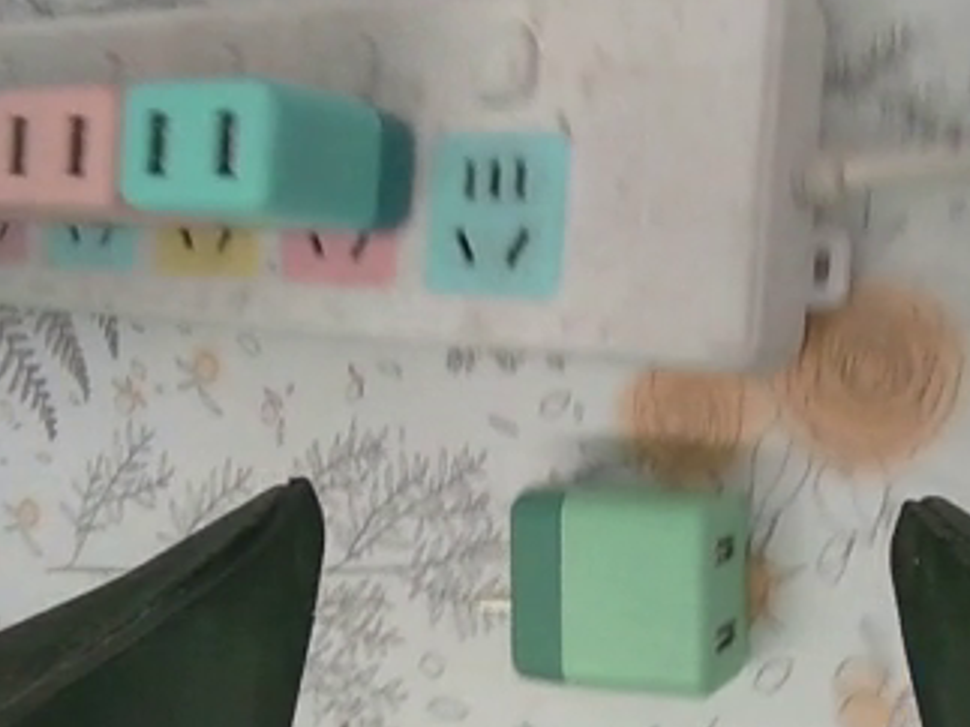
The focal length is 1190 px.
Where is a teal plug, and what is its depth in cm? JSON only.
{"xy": [629, 575], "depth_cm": 23.9}
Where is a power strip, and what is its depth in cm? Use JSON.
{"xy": [677, 73], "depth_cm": 22.9}
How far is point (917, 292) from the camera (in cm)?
23.9
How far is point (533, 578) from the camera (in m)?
0.25
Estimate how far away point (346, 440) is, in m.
0.31
